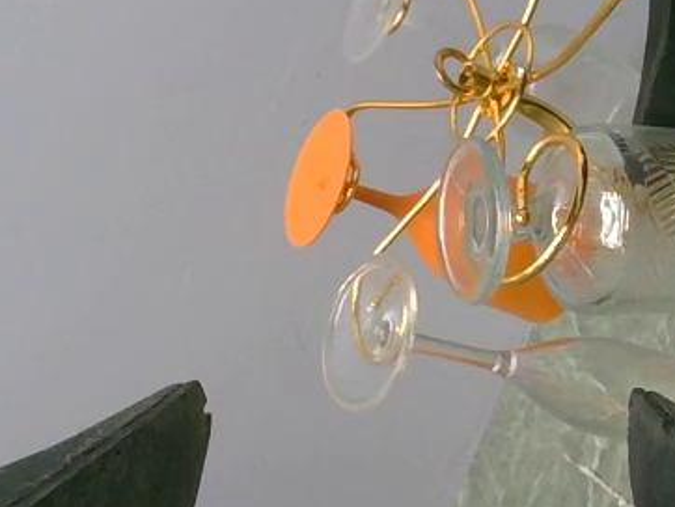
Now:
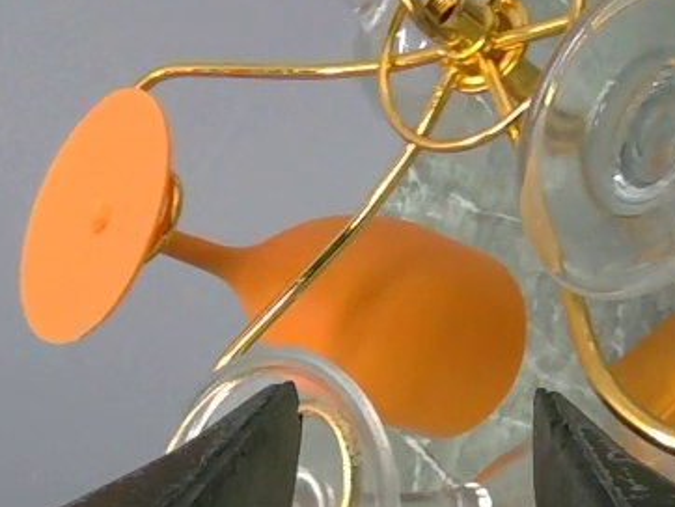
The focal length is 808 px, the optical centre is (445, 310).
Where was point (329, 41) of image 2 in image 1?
hidden
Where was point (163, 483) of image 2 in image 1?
on the gripper
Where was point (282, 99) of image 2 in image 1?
hidden
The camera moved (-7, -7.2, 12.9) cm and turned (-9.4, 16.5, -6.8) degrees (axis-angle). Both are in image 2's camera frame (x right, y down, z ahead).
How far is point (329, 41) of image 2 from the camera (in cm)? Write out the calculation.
Same point in image 1: hidden, so can't triangulate
Depth ≈ 55.6 cm
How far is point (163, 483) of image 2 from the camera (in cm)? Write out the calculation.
Same point in image 1: it moves with the camera, so can't triangulate
Depth ≈ 9.6 cm
